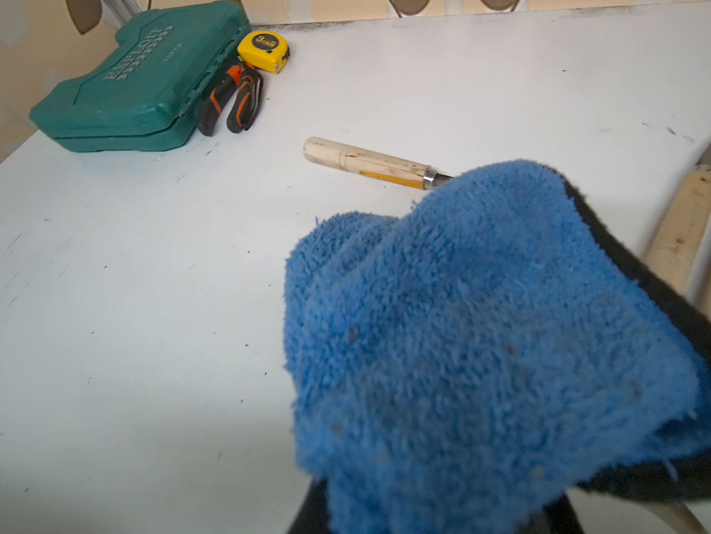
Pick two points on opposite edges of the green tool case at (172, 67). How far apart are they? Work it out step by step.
Real span: about 27.8 cm
Edge pixels: (79, 151), (240, 6)
Apparent span = sqrt((240 - 79)^2 + (151 - 6)^2) = 217 px
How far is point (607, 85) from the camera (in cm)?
35.7
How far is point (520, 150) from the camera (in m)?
0.324
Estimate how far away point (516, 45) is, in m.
0.427
